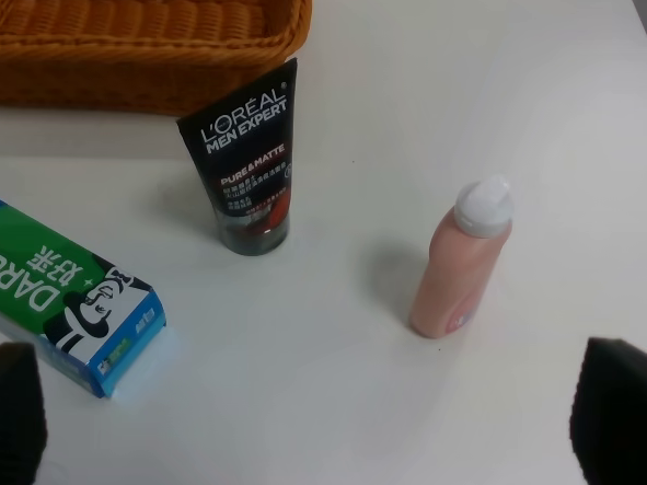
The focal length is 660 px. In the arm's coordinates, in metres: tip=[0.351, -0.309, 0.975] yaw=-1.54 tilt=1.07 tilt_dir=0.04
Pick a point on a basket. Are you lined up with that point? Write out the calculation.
Basket: pixel (134, 69)
Going straight down, the gripper lands: below the picture
Gap right in the picture ~ -0.118 m
Gap up in the picture ~ 0.319 m
Picture right, in the arm's axes = (cos(yaw), sin(yaw)) = (cos(-1.54), sin(-1.54)) = (0.031, -1.000)
Picture up, in the arm's axes = (-sin(yaw), cos(yaw)) = (1.000, 0.031)
Move = gap right * picture right + gap up * picture up = -0.118 * (0.031, -1.000) + 0.319 * (1.000, 0.031) = (0.315, 0.128) m
Goal = tip + move = (0.351, -0.309) + (0.315, 0.128) = (0.666, -0.181) m
Distance to move = sqrt(0.315**2 + 0.128**2) = 0.340 m
Lined up (within 0.02 m)? 0.340 >= 0.02, so no
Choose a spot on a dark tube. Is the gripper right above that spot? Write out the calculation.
Dark tube: pixel (250, 161)
Going straight down, the gripper lands: below the picture
Gap right in the picture ~ -0.034 m
Gap up in the picture ~ 0.218 m
Picture right, in the arm's axes = (cos(yaw), sin(yaw)) = (cos(-1.54), sin(-1.54)) = (0.031, -1.000)
Picture up, in the arm's axes = (-sin(yaw), cos(yaw)) = (1.000, 0.031)
Move = gap right * picture right + gap up * picture up = -0.034 * (0.031, -1.000) + 0.218 * (1.000, 0.031) = (0.217, 0.041) m
Goal = tip + move = (0.351, -0.309) + (0.217, 0.041) = (0.568, -0.268) m
Distance to move = sqrt(0.217**2 + 0.041**2) = 0.221 m
Lined up (within 0.02 m)? 0.221 >= 0.02, so no
